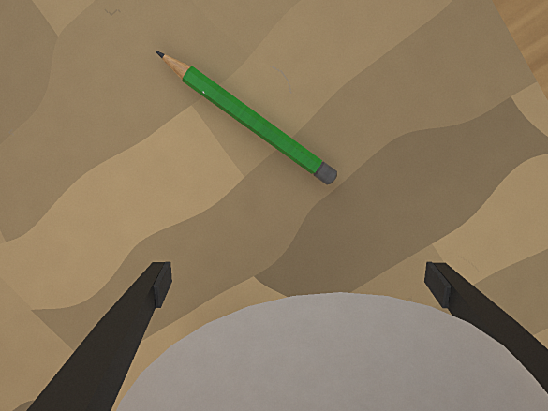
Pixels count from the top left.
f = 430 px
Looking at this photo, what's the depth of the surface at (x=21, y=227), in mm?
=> About 199 mm from the camera.
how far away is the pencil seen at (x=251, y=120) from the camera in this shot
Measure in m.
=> The depth is 0.175 m.
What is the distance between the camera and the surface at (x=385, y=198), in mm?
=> Estimated at 192 mm.
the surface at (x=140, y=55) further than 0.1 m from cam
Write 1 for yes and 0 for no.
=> 1
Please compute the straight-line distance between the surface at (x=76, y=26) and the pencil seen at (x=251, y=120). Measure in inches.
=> It's about 3.1 in.
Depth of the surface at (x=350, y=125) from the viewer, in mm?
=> Looks like 182 mm.
